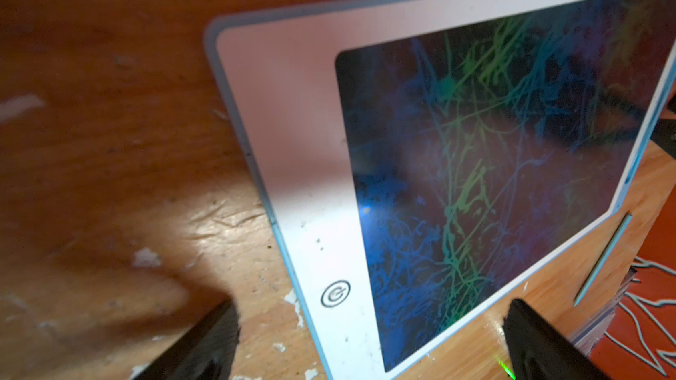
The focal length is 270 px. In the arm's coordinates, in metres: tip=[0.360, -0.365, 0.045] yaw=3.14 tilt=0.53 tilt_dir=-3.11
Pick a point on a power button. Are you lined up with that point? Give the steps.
Power button: at (336, 294)
Going straight down, the gripper lands at: (344, 274)
Offset right in the picture ≈ -0.004 m
Offset up in the picture ≈ -0.009 m
Picture right, in the arm's axes = (cos(yaw), sin(yaw)) = (cos(3.14), sin(3.14)) = (-1.000, 0.002)
Picture up, in the arm's axes = (-sin(yaw), cos(yaw)) = (-0.002, -1.000)
Move = offset right * picture right + offset up * picture up = -0.004 * (-1.000, 0.002) + (-0.009) * (-0.002, -1.000) = (0.004, 0.009) m
New position = tip + move = (0.360, -0.365) + (0.004, 0.009) = (0.364, -0.356) m
Distance to move = sqrt(0.004^2 + 0.009^2) = 0.010 m
Lined up (within 0.02 m)? 0.010 < 0.02, so yes
